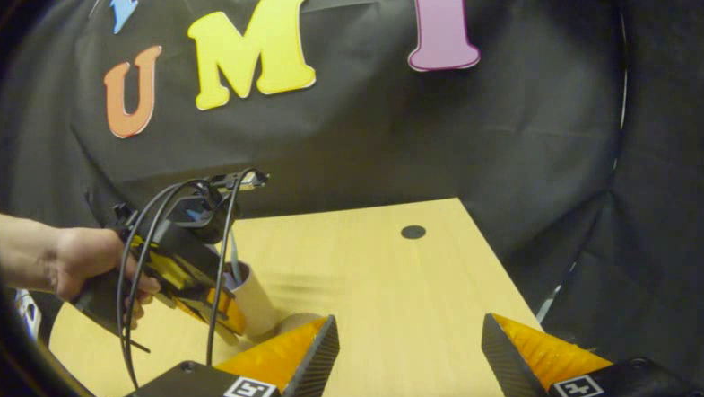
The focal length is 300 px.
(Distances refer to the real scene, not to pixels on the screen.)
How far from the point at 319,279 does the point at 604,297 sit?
86.1 centimetres

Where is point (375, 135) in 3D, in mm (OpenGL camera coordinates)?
(51, 167, -644)

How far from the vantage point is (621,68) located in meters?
0.424

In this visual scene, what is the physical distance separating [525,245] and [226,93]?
97.2 cm

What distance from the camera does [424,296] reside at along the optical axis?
0.435 m

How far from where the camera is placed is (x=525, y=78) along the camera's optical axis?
20.35 inches

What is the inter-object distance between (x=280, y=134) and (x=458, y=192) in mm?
480

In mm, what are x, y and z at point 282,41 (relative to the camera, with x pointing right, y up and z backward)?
(-182, 405, -559)

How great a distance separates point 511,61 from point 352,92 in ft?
1.244

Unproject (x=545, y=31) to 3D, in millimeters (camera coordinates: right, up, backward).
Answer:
(431, 460, -446)

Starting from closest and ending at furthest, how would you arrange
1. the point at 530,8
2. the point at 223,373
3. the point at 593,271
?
the point at 223,373
the point at 530,8
the point at 593,271

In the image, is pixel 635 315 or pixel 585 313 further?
pixel 585 313

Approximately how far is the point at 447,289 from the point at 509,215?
15.63 inches

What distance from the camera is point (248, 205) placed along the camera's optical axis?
2.543ft

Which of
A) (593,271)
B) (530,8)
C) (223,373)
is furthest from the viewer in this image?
(593,271)

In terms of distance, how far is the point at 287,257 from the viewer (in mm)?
593

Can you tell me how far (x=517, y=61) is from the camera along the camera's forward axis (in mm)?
501

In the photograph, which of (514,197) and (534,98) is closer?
(534,98)

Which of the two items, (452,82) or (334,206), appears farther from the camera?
(334,206)

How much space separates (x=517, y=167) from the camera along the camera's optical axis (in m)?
0.628

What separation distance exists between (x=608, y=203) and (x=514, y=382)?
83.3cm

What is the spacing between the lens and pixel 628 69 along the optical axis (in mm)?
403

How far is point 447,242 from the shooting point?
55.8 centimetres
